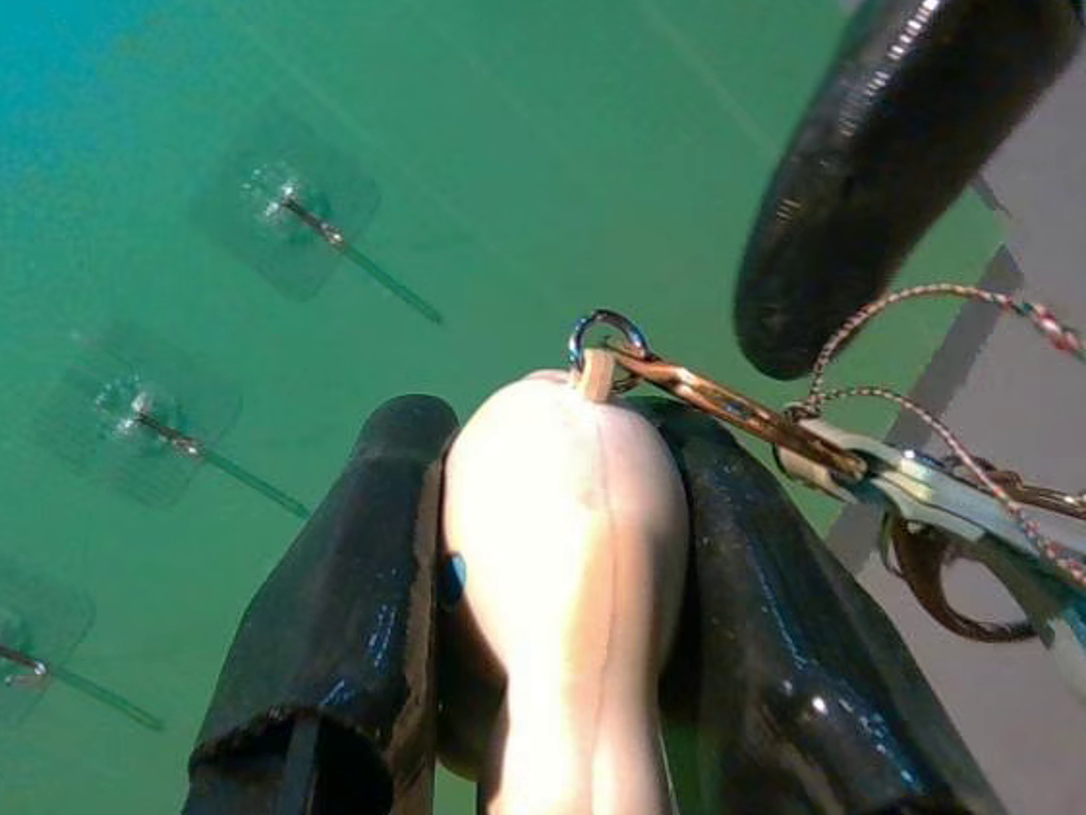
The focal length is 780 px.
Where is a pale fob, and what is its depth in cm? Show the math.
Location: (565, 510)
Edges: (462, 590), (681, 590)
Apparent size = 681 - 462 = 219 px
Physical size: about 1.9 cm
Distance from the camera = focal length * physical size / apparent size = 780 * 1.9 / 219 = 6.8 cm
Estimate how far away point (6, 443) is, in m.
0.27
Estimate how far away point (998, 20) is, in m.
0.08
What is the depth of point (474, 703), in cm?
6.7
